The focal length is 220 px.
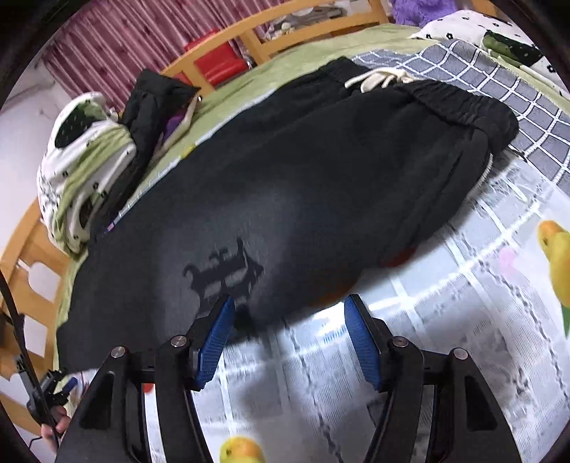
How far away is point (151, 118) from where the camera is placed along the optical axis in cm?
48.2

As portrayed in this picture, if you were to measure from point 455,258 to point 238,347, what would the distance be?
14.8 centimetres

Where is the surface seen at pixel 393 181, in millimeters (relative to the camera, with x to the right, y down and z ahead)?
(67, -40, 127)

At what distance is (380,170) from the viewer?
135 millimetres

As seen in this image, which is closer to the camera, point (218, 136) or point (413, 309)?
point (413, 309)

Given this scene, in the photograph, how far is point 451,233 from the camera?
109mm

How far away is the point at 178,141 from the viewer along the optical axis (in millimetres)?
559

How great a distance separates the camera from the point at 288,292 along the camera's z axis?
128mm

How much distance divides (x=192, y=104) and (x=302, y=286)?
857 mm

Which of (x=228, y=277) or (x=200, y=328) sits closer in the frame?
(x=200, y=328)

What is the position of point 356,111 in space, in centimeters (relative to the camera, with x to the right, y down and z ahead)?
(5.8, -11.5, 16.1)

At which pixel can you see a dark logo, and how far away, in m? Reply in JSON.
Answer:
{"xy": [224, 274], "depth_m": 0.153}

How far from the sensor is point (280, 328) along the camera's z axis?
0.427 feet

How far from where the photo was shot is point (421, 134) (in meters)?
0.128

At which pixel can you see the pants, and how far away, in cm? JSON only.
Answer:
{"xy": [302, 178], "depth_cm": 16.0}

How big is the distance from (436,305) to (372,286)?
0.131 ft

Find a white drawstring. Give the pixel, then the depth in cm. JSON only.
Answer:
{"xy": [377, 76], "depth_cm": 18.4}

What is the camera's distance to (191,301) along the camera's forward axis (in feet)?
0.509

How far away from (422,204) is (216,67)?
198.2 cm

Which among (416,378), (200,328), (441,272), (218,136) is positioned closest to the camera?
(416,378)
